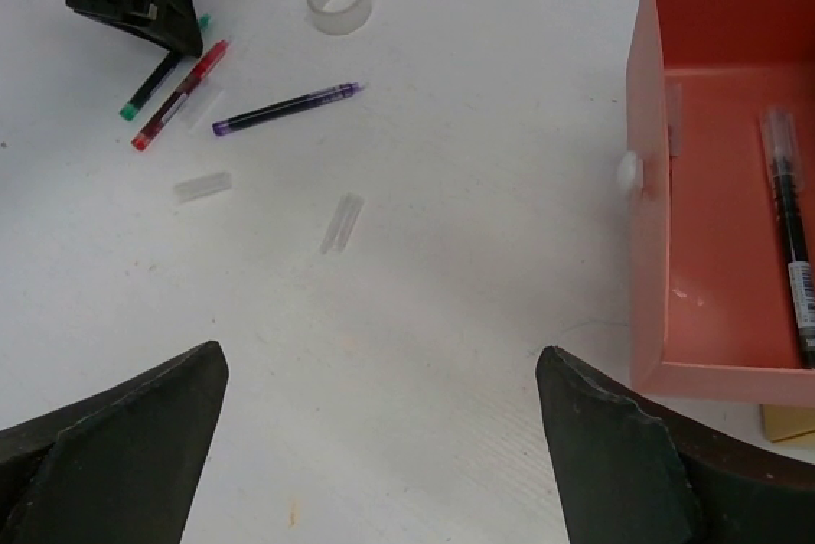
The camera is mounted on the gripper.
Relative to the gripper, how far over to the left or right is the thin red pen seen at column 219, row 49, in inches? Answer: 5.8 left
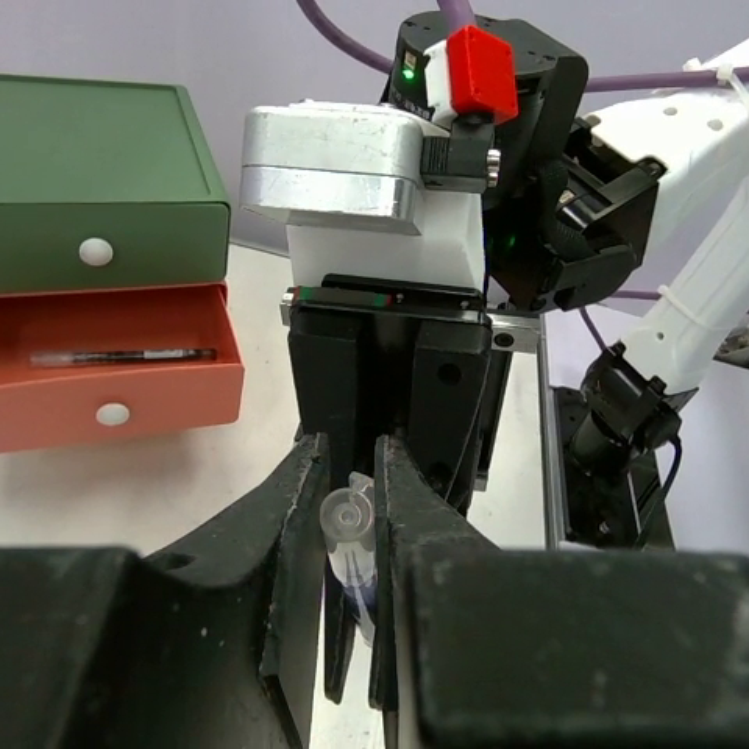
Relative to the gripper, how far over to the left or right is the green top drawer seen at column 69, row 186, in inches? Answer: 8.0 left
